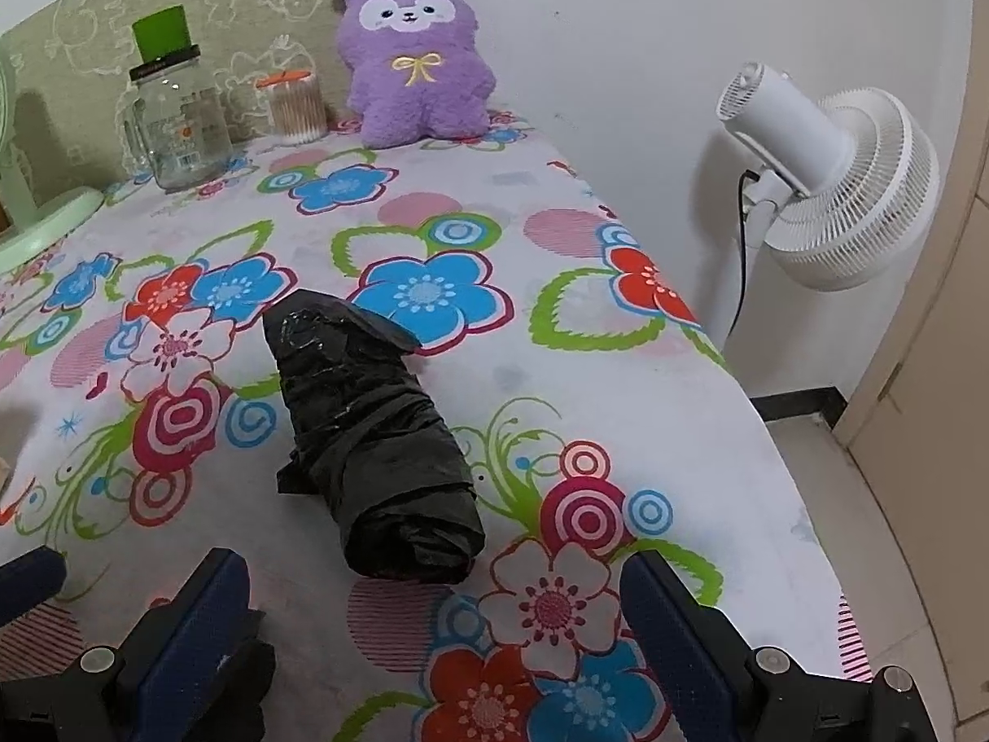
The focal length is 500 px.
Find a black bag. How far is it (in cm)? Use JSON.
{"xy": [376, 450], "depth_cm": 13.9}
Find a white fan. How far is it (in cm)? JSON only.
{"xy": [810, 192], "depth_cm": 40.9}
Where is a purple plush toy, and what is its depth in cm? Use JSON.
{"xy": [421, 78], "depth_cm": 36.6}
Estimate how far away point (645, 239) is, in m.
0.658
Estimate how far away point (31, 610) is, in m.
0.136
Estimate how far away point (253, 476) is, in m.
0.172
